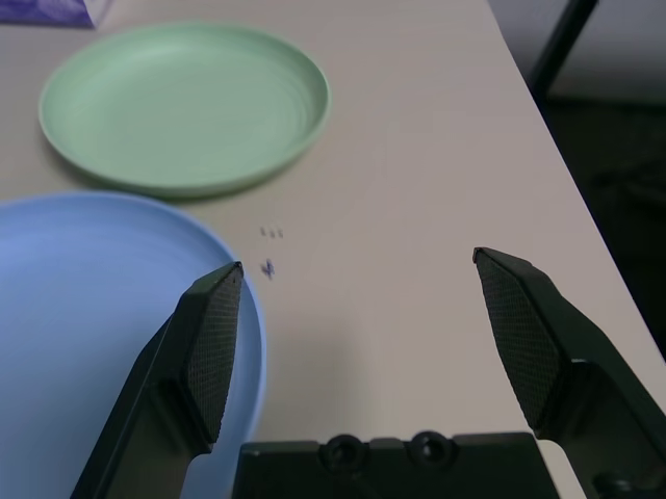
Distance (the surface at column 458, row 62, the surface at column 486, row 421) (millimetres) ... 315
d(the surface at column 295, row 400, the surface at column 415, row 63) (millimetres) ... 313
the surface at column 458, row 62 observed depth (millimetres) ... 379
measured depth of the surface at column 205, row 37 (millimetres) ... 338
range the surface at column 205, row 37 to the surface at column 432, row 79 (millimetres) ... 198
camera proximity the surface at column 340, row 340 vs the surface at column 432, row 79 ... surface at column 340, row 340
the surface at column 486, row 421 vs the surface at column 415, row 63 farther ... surface at column 415, row 63
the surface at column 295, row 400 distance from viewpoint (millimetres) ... 203
